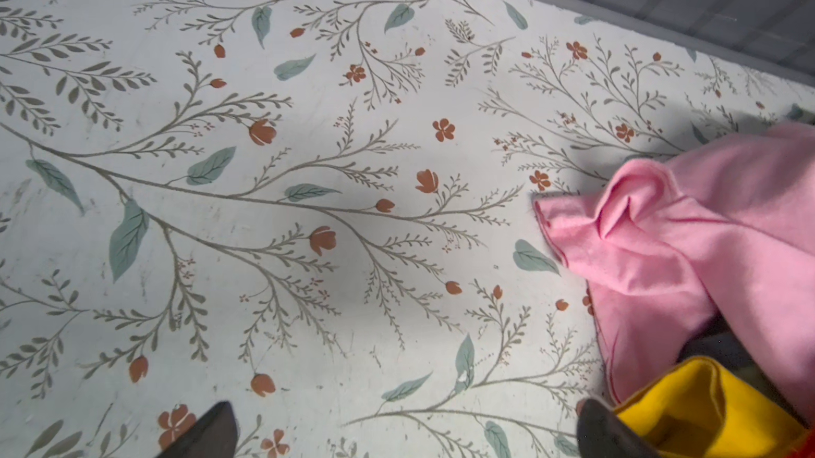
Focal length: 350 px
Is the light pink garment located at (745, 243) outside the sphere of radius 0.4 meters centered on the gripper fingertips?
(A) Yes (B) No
B
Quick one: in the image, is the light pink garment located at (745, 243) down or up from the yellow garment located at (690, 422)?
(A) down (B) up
B
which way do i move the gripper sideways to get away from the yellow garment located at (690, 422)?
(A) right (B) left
B
